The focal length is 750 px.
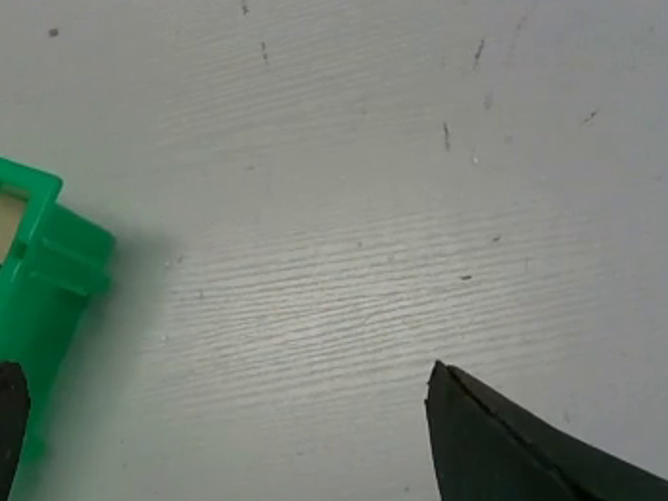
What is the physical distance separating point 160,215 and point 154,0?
0.123m

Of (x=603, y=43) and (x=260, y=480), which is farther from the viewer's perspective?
(x=603, y=43)

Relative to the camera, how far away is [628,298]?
0.336 meters

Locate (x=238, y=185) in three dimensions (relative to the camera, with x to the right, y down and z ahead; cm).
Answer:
(-4.9, -3.3, 38.0)

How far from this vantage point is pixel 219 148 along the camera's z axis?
386 mm

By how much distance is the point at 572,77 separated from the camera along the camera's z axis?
0.364 m

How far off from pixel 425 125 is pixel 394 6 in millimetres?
66

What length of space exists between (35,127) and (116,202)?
0.229ft

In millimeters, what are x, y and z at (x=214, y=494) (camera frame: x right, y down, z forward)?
(-57, 115, 344)

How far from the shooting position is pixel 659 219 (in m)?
0.342

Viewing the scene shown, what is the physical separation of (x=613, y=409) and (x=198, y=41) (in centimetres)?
27.2

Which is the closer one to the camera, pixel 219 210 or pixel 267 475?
pixel 267 475

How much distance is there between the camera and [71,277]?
0.340m

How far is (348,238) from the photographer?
364mm

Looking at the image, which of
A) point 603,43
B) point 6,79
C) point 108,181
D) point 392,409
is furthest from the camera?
point 6,79

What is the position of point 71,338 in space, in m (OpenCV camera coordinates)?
(-0.135, 0.045, 0.374)

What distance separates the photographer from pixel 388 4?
1.275ft

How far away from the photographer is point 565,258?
345 millimetres

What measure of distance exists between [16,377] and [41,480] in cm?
25.3

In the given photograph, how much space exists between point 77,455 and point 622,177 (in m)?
0.289

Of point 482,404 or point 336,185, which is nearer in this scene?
point 482,404

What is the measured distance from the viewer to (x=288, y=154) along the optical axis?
1.244 ft

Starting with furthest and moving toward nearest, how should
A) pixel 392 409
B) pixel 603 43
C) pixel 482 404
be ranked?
pixel 603 43 > pixel 392 409 > pixel 482 404
